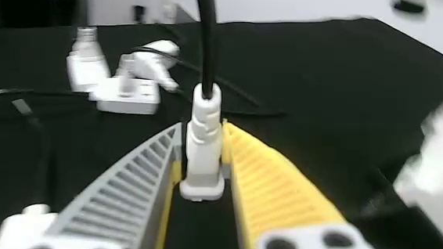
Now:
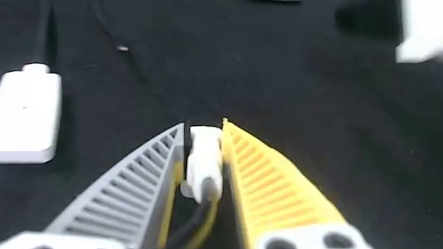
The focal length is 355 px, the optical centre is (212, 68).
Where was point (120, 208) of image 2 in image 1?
on the gripper
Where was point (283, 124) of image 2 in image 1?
hidden
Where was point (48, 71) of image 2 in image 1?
[47, 211]
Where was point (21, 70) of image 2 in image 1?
[21, 212]
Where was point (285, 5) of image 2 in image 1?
[273, 117]
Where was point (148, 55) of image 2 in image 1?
hidden
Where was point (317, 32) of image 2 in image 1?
[308, 140]
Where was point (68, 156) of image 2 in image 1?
out of view
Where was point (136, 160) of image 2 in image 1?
on the gripper
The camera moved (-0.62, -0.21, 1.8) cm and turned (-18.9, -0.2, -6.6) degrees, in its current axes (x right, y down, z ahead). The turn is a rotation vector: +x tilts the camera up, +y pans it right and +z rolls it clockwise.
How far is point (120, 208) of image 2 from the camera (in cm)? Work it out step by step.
Same point in image 1: it moves with the camera, so can't triangulate
Depth ≈ 8.6 cm
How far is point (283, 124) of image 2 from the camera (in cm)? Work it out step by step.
Same point in image 1: hidden, so can't triangulate
Depth ≈ 26.4 cm
